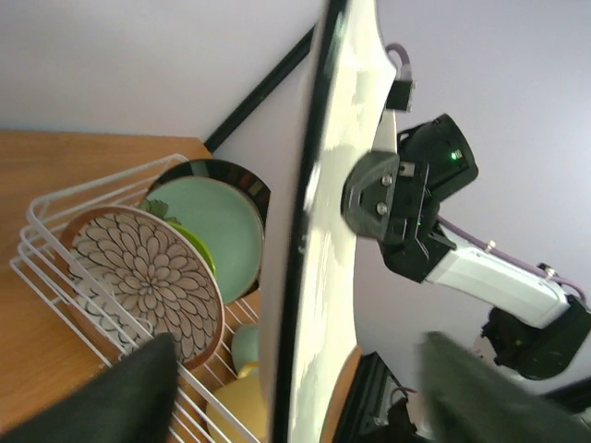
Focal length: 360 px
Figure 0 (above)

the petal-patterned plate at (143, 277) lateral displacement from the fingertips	left: 7 in
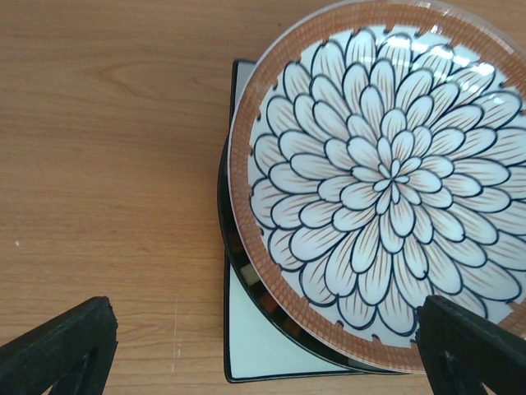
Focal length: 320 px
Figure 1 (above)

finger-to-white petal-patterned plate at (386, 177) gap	5 in
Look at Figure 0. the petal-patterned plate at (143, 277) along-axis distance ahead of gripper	11 in
